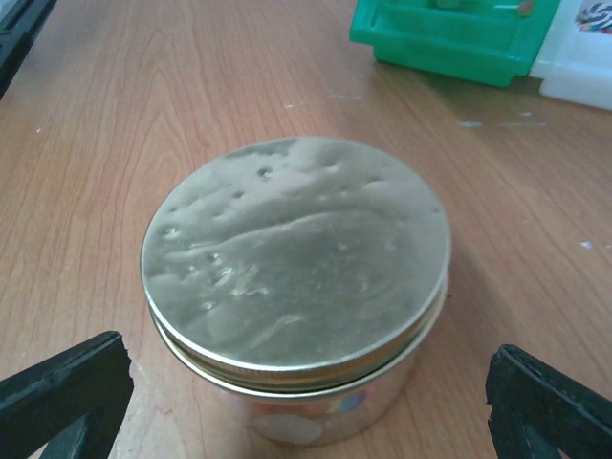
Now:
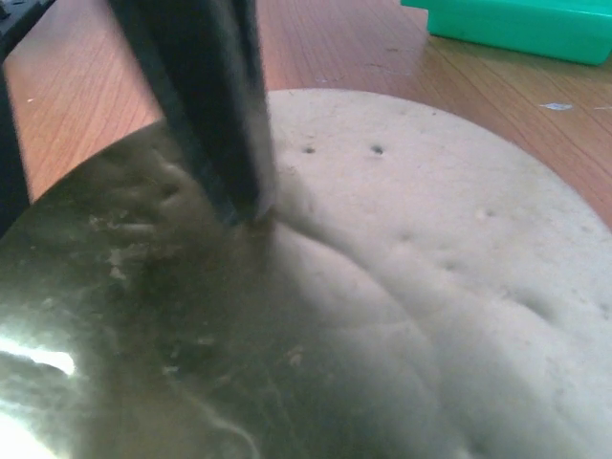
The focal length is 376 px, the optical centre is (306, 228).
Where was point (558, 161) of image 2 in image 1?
[467, 169]
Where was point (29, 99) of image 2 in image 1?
[37, 130]
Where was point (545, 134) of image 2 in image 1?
[460, 147]
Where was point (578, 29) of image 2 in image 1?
[483, 63]
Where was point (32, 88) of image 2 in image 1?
[38, 118]
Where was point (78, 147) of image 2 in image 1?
[90, 172]
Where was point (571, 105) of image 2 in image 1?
[481, 123]
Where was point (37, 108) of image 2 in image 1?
[47, 137]
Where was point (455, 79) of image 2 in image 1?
[395, 102]
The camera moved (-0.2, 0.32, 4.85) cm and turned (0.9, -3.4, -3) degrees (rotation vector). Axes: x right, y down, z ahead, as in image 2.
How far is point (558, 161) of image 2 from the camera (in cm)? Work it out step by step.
Match in image 1: (467, 169)
Lens distortion: small
With the camera's turn undone = (467, 169) rotated by (-0.9, 3.4, 3) degrees = (497, 183)
Shift in x = 497 - 558 = -61 px
Pixels from centre = 497 - 306 = 191 px
Depth = (focal length * move right - pixels from centre * move ahead) / shift = (376 * (-0.2) - 191 * 4.85) / (-61) = (-75.2 - 926.35) / (-61) = -1001.55 / (-61) = 16.4 cm
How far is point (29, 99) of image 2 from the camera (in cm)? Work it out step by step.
Match in image 1: (37, 130)
Lens distortion: small
With the camera's turn undone = (37, 130) rotated by (-0.9, 3.4, 3) degrees = (75, 127)
Shift in x = 75 - 29 = 46 px
Pixels from centre = 75 - 306 = -231 px
Depth = (focal length * move right - pixels from centre * move ahead) / shift = (376 * (-0.2) - (-231) * 4.85) / 46 = (-75.2 - (-1120.35)) / 46 = 1045.15 / 46 = 22.7 cm
